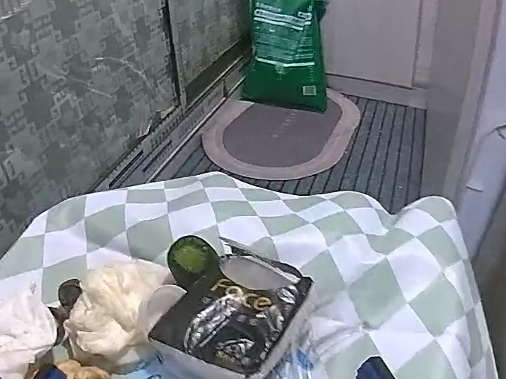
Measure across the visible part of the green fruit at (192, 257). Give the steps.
True span ~ 2.7 cm
Edges: (171, 270), (212, 247)
Apparent span = sqrt((212 - 171)**2 + (270 - 247)**2) = 47 px
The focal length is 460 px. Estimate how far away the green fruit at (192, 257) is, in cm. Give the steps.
Depth = focal length * true span / apparent span = 460 * 2.7 / 47 = 26.4 cm
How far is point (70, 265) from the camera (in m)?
0.29
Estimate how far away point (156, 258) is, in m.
0.28
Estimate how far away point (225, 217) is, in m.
0.30
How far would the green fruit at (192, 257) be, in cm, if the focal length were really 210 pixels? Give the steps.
Depth = focal length * true span / apparent span = 210 * 2.7 / 47 = 12.1 cm
